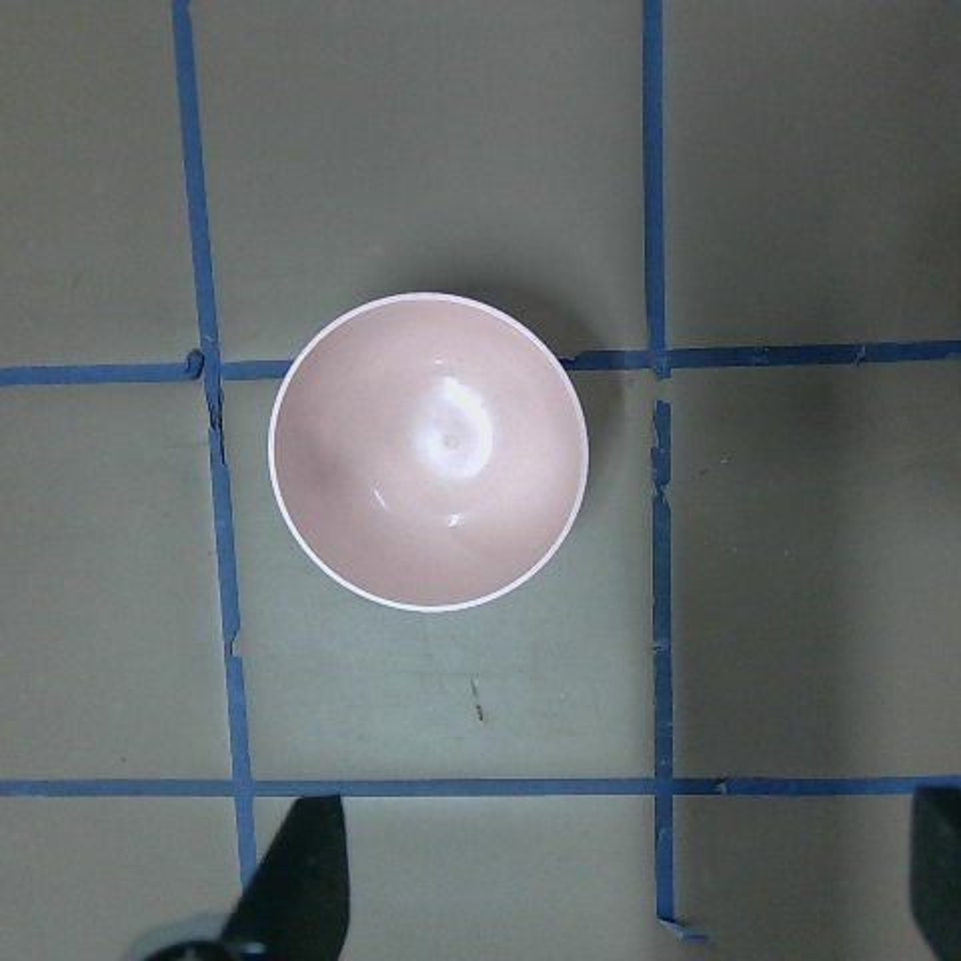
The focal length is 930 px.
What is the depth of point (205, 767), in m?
0.53
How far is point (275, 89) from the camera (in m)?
0.47
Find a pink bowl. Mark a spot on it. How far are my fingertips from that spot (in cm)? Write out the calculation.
Where the fingertips would meet: at (621, 816), depth ≈ 16.0 cm
Pink bowl: at (431, 441), depth ≈ 48.7 cm
Ahead = object depth - fingertip depth = 48.7 - 16.0 = 32.7 cm
Right of the fingertips ≈ -7.6 cm
Down from the fingertips ≈ -7.8 cm
Straight-line distance = sqrt(ahead^2 + right^2 + down^2) = sqrt(32.7^2 + (-7.6)^2 + (-7.8)^2) = 34.5 cm
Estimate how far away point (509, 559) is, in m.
0.45
